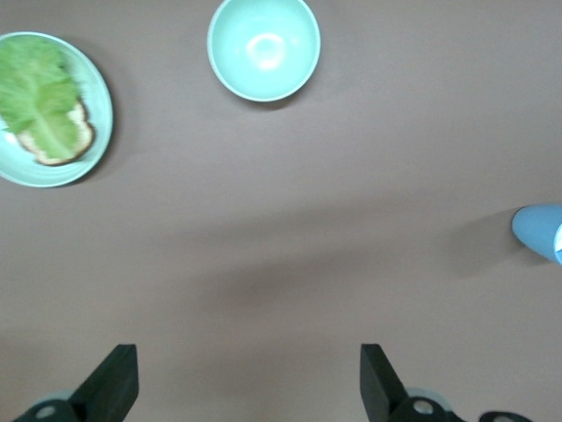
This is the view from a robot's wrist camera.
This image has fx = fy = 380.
> Where along the depth axis is the paler blue cup located at <548, 236>, counting from the camera? No need to be exact.
464 mm
> Depth reading at the green plate located at <2, 161>? No need to be exact.
509 mm
> What depth would a depth sensor at the camera report for the surface at <364, 249>? No need to be exact.
556 mm
> Find the distance between the green bowl located at <263, 44> and the camera. No need to be exact.
497 mm
> Looking at this photo, what's the depth of the surface at <340, 5>? No need to be exact.
494 mm
> Estimate the true distance between the green plate located at <2, 161> and the green bowl located at <263, 44>. No need to be exact.
391 mm
> what is distance of the surface at <530, 287> to the camera
No need to be exact.
572 mm
